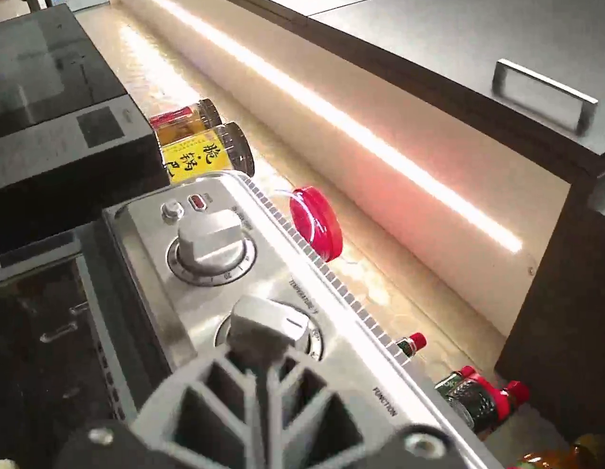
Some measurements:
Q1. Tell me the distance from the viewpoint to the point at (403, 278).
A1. I'd say 72.0 cm.

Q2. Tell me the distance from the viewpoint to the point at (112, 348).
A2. I'd say 24.1 cm.

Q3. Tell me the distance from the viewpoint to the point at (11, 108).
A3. I'd say 40.2 cm.

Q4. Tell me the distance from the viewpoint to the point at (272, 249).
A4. I'd say 26.9 cm.

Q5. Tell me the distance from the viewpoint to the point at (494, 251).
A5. I'd say 56.7 cm.

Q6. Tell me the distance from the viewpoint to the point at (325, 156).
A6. I'd say 85.6 cm.

